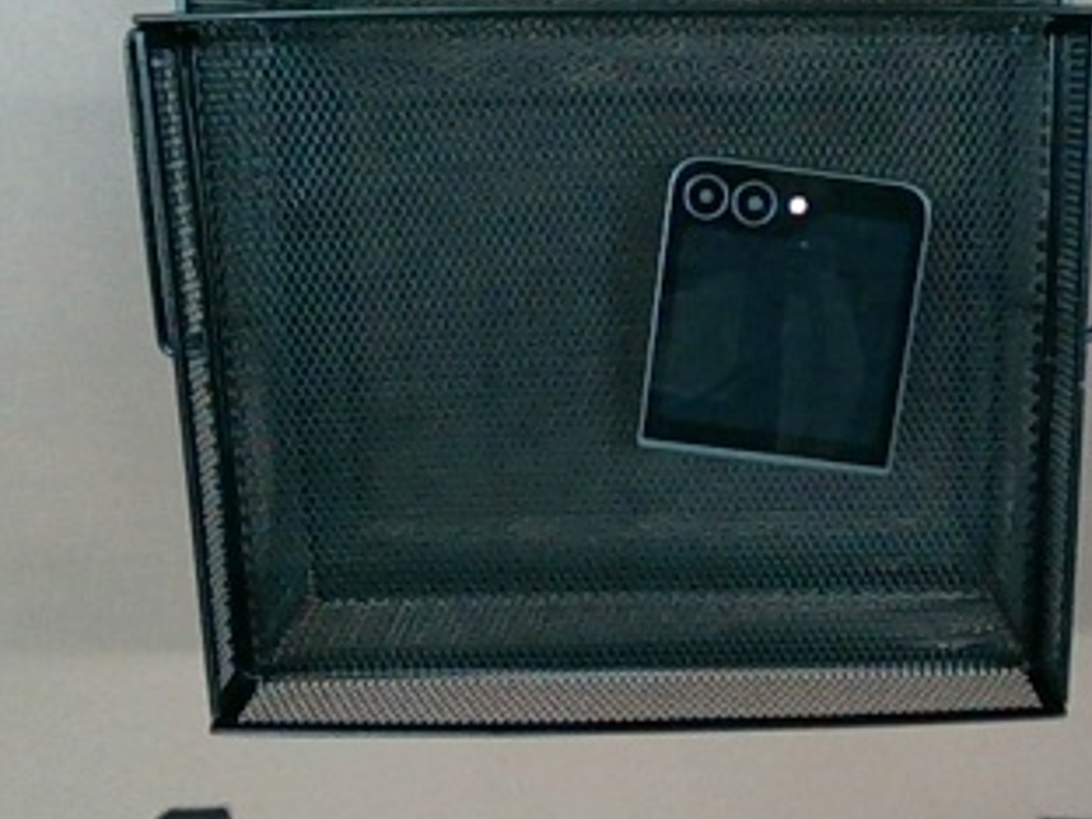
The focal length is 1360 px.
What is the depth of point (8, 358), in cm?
51.4
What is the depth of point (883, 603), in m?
0.464
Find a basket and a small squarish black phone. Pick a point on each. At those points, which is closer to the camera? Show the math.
Basket: pixel (397, 197), depth ~ 48.2 cm
Small squarish black phone: pixel (785, 264), depth ~ 37.2 cm
Depths: 37.2 < 48.2
Answer: small squarish black phone
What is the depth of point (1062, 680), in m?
0.391
